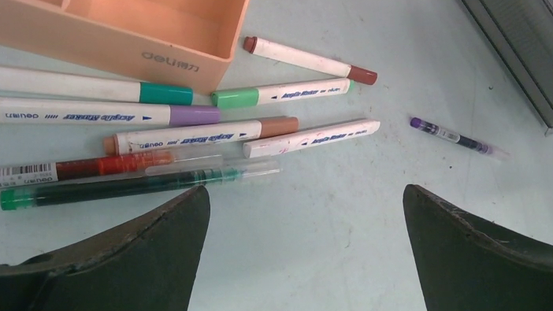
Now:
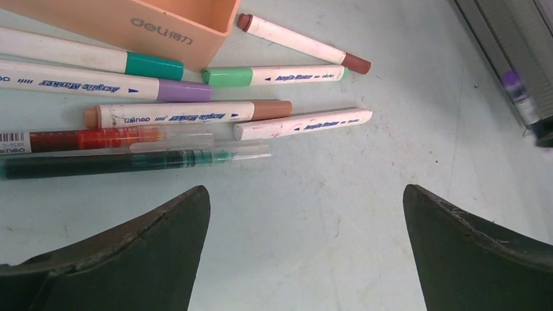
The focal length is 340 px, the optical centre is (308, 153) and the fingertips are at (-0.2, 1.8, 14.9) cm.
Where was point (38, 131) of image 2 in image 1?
[64, 161]
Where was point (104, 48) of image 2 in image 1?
[120, 80]
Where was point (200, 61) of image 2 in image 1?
[208, 85]
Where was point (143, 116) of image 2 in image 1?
[157, 141]
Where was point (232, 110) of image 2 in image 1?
[240, 130]
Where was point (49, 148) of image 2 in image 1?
[73, 176]
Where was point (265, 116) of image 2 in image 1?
[272, 134]
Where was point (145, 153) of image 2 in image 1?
[159, 176]
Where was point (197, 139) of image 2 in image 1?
[207, 160]
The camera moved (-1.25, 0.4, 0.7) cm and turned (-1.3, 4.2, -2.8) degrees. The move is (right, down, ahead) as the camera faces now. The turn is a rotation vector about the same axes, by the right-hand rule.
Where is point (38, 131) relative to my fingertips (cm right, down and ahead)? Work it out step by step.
Match in image 1: (64, 161)
Lens distortion: small
Corrected for the turn = (64, 161) rotated by (1.3, -4.2, 2.8) degrees = (24, 140)
Disparity in x = 24 - 38 = -14 px
Pixels from centre = 24 - 308 = -284 px
Depth = (focal length · move right - pixels from centre · move ahead) / disparity = (340 · (-1.25) - (-284) · 0.7) / (-14) = (-425 - (-198.8)) / (-14) = -226.2 / (-14) = 16.2 cm
Right of the camera = (x - centre x) · depth / focal length = (38 - 308) · 16.2 / 340 = -12.9 cm
Down from the camera = (y - centre y) · depth / focal length = (131 - 153) · 16.2 / 340 = -1.0 cm
From the fingertips = (right, down, depth) - fingertips = (-12.9, -1.0, 16.2) - (-0.2, 1.8, 14.9) = (-12.7, -2.8, 1.3) cm
Between the fingers? no
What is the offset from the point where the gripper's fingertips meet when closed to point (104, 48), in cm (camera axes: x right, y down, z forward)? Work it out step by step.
Match in image 1: (120, 80)
Lens distortion: small
Corrected for the turn = (120, 80) rotated by (1.3, -4.2, 2.8) degrees = (89, 58)
Disparity in x = 89 - 104 = -15 px
Pixels from centre = 89 - 308 = -219 px
Depth = (focal length · move right - pixels from centre · move ahead) / disparity = (340 · (-1.25) - (-219) · 0.7) / (-15) = (-425 - (-153.3)) / (-15) = -271.7 / (-15) = 18.1 cm
Right of the camera ≈ -11.0 cm
Down from the camera ≈ -5.7 cm
From the fingertips = (right, down, depth) - fingertips = (-11.0, -5.7, 18.1) - (-0.2, 1.8, 14.9) = (-10.8, -7.5, 3.2) cm
Between the fingers? no
